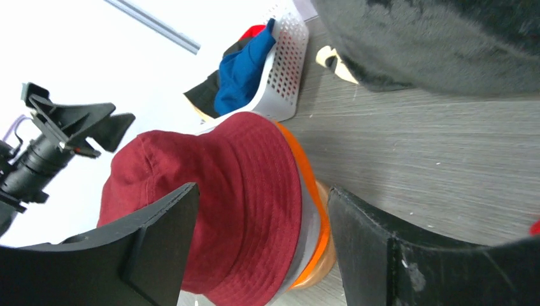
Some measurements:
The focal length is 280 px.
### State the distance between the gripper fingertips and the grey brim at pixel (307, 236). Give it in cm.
12.1 centimetres.

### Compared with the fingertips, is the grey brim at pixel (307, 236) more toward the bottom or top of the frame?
Bottom.

